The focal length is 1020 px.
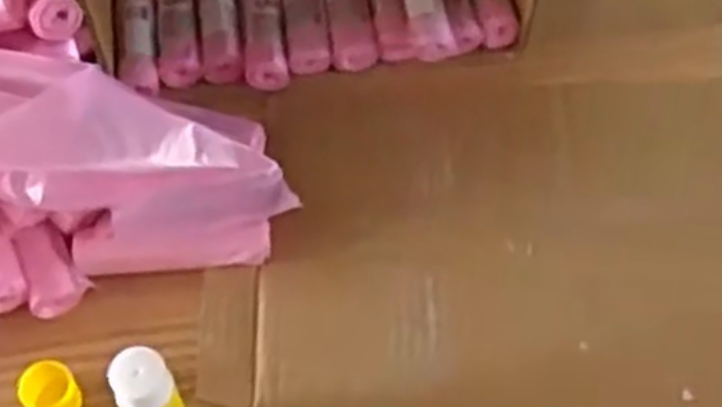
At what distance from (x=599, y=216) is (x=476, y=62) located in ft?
0.47

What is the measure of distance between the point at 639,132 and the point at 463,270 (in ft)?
0.50

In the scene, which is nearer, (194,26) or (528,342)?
(528,342)

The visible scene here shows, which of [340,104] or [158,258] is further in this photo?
[340,104]

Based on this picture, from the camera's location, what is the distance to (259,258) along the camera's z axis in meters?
0.62

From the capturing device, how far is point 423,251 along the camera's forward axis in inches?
25.07

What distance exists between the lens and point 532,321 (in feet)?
1.98

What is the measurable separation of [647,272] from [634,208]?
0.146 feet

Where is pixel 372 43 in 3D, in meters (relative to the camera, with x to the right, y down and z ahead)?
(0.008, -0.111, 0.709)

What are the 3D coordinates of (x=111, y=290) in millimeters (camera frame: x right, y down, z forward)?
(-155, 54, 627)

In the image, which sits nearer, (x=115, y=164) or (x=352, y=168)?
(x=115, y=164)

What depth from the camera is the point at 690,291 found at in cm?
61.7

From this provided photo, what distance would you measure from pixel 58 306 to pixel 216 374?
0.11m

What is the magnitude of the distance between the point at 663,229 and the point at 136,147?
32.6cm

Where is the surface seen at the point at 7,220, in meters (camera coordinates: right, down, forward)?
(-0.216, 0.011, 0.613)

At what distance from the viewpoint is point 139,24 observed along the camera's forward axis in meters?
0.70

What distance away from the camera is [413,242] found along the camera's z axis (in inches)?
25.23

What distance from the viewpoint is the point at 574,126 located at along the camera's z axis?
0.68m

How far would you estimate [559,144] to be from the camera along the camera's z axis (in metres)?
0.67

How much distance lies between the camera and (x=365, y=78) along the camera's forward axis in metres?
0.71

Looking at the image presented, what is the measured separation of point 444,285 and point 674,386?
0.14 metres
